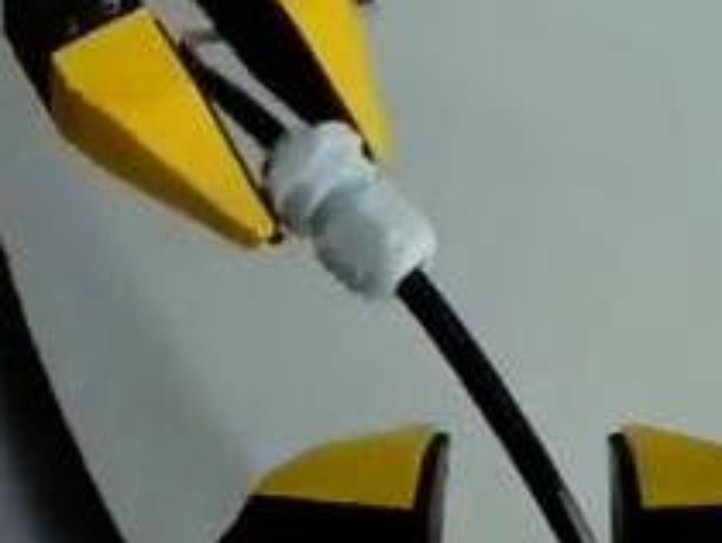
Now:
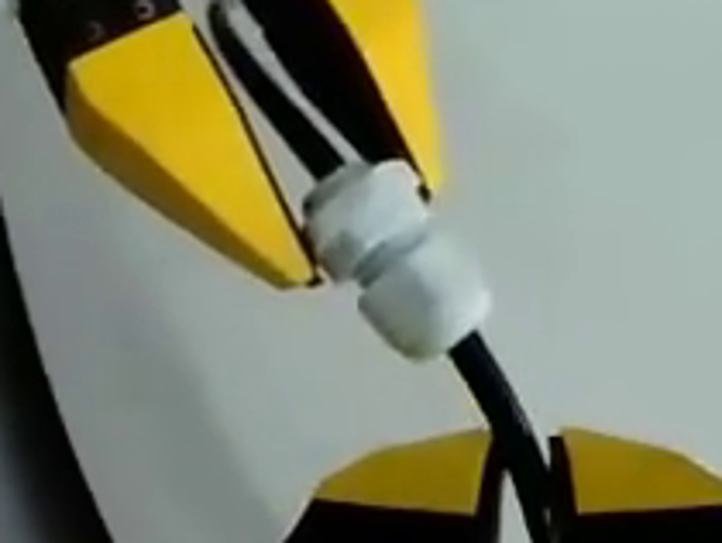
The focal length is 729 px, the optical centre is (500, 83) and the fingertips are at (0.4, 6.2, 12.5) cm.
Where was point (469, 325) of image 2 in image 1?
[414, 260]
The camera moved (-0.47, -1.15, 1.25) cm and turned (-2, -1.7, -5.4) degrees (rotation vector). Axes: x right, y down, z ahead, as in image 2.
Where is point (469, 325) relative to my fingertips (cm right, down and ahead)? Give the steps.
Match in image 1: (414, 260)
Lens distortion: small
Corrected for the turn = (414, 260) rotated by (2, 1.7, 5.4) degrees = (422, 225)
Parallax in y = 225 - 325 = -100 px
Pixels from centre = 225 - 83 = 142 px
Depth = (focal length · move down - pixels from centre · move ahead) / parallax = (729 · (-1.15) - 142 · 1.25) / (-100) = (-838.35 - 177.5) / (-100) = -1015.85 / (-100) = 10.2 cm
Right of the camera = (x - centre x) · depth / focal length = (469 - 500) · 10.2 / 729 = -0.4 cm
Down from the camera = (y - centre y) · depth / focal length = (325 - 83) · 10.2 / 729 = 3.4 cm
From the fingertips = (right, down, depth) - fingertips = (-0.4, 3.4, 10.2) - (0.4, 6.2, 12.5) = (-0.8, -2.8, -2.3) cm
Would the fingertips close on that exact spot? no
